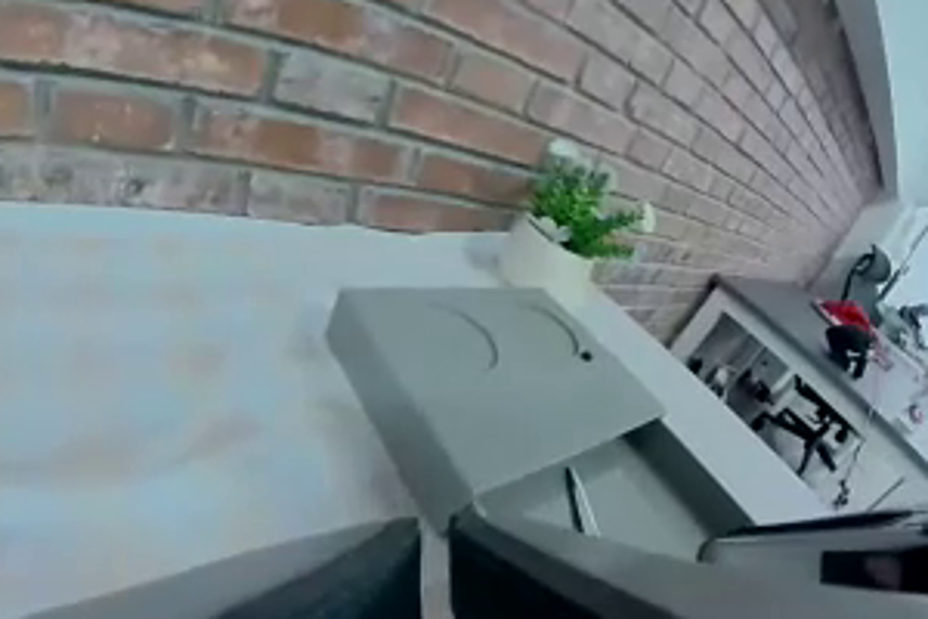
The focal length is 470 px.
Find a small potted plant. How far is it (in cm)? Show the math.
Pixel: (570, 227)
Opposite edges: (530, 209), (625, 254)
Size in the image = sqrt((625 - 530)**2 + (254 - 209)**2) = 105 px
Physical size ~ 12.7 cm
Depth = focal length * physical size / size in the image = 470 * 12.7 / 105 = 56.8 cm
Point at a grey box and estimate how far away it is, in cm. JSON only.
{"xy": [481, 391], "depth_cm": 30.7}
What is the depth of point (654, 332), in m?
1.245
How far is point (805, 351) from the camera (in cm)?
101.9
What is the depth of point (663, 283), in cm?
107.1
